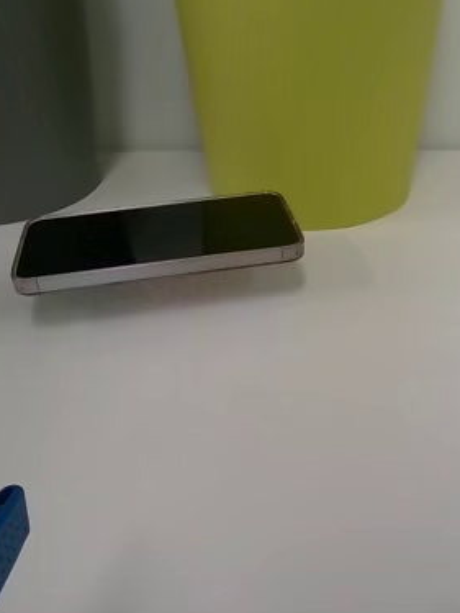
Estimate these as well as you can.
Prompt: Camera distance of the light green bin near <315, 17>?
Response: 14.5 inches.

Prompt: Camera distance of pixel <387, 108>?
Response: 16.3 inches.

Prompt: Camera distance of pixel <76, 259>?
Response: 14.2 inches.

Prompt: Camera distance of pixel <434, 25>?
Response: 16.3 inches.

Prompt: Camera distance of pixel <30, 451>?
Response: 11.4 inches.

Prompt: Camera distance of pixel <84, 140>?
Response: 20.6 inches.

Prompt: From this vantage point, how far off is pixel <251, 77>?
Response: 15.8 inches.

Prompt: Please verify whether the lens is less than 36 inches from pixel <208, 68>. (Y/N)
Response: Y.

